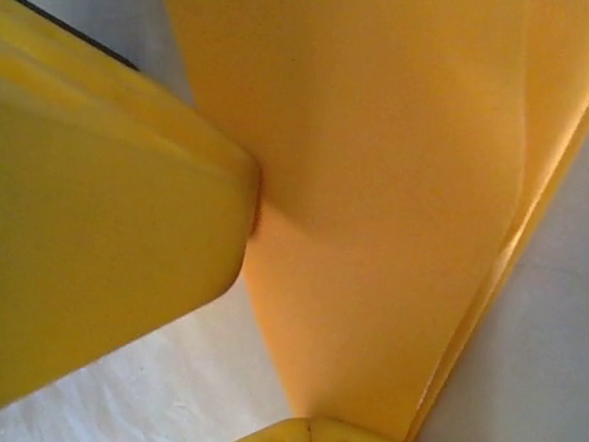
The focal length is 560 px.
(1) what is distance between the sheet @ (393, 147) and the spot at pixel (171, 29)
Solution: 2.1 inches
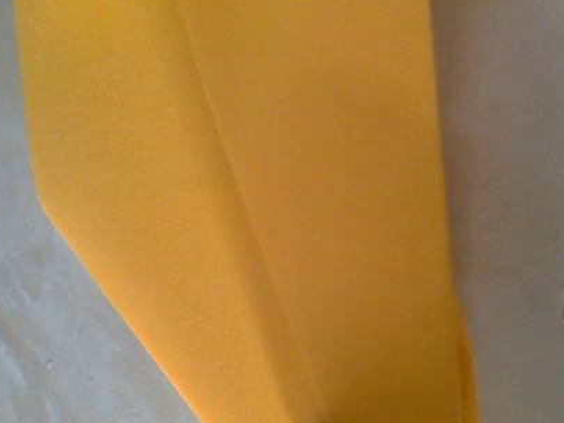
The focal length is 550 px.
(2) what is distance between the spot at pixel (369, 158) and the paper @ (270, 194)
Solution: 0.8 inches
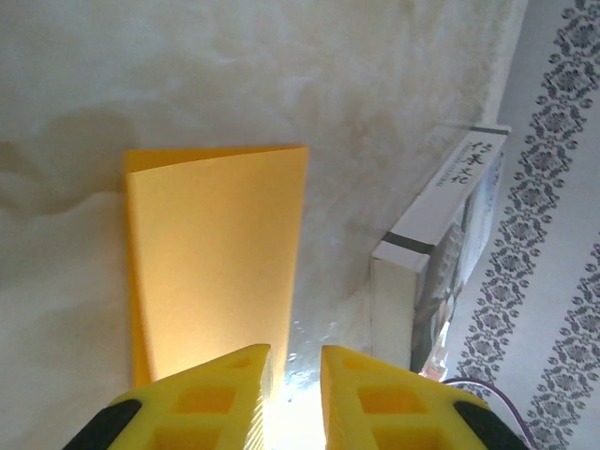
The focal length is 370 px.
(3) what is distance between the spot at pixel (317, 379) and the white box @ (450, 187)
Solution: 8.4 inches
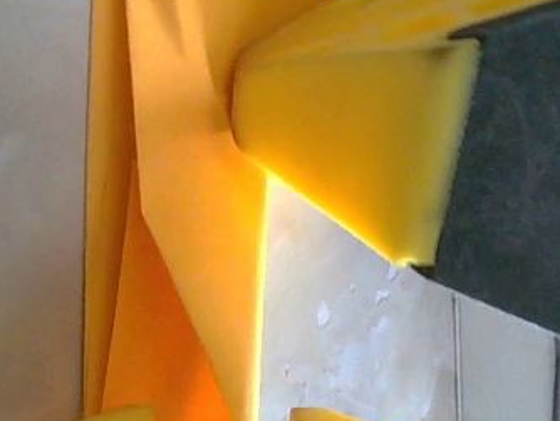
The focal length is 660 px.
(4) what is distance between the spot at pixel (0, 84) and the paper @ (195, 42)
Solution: 1.4 inches
